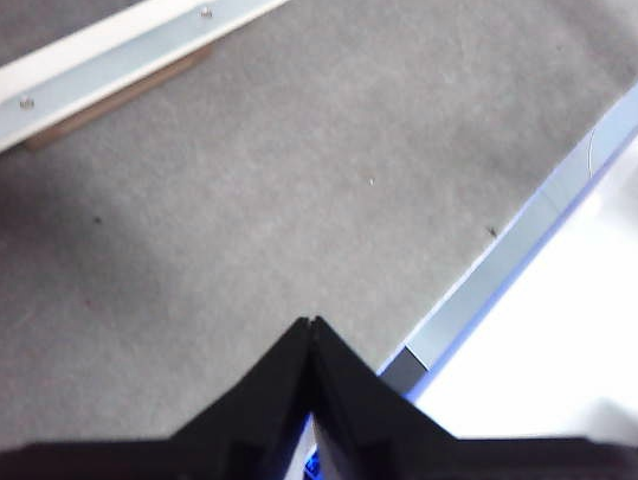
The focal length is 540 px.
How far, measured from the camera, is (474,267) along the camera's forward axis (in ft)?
1.276

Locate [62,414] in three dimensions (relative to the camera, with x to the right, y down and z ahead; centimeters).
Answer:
(-13.5, 9.2, 28.5)

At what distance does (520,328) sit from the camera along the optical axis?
38.8 cm

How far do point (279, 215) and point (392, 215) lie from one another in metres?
0.082

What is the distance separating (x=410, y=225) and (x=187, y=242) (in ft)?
0.511

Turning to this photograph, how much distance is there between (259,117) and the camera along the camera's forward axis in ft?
1.231

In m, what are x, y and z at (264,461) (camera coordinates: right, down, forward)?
(-0.008, 0.031, 0.076)

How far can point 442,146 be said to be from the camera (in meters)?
0.415

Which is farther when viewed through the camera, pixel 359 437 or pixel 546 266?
pixel 546 266

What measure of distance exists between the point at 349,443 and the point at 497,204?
0.363 m

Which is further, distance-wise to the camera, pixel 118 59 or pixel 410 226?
pixel 410 226

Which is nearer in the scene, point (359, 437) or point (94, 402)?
point (359, 437)

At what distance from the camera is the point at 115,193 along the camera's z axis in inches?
12.93

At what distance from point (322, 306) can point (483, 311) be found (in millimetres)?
119

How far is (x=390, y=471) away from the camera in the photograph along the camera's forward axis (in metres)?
0.056

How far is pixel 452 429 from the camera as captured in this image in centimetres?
35.0

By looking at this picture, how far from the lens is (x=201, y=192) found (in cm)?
34.5

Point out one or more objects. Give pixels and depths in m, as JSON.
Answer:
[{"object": "table", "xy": [278, 178], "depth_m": 0.365}]
